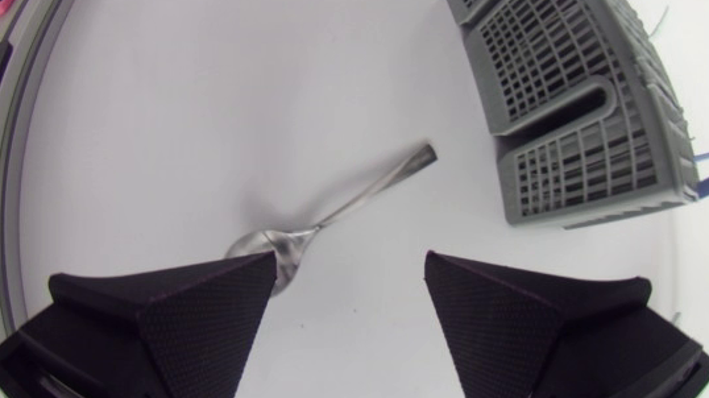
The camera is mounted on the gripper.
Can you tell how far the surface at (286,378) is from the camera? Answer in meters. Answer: 0.122 m.
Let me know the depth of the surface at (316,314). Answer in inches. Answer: 5.3 in.
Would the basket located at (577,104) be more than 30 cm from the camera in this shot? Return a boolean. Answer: False
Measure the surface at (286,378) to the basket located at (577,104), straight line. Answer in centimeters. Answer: 20.3 cm.
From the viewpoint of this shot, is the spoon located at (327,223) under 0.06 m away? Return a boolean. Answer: False
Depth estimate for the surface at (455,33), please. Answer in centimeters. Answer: 20.2 cm.
